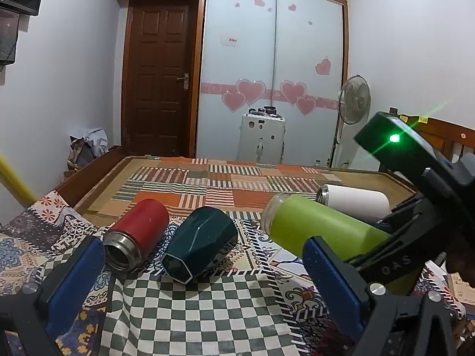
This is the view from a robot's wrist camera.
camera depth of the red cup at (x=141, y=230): 0.282 meters
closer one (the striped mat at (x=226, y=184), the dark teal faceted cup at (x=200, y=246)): The dark teal faceted cup
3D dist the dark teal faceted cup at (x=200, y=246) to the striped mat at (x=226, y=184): 0.856 meters
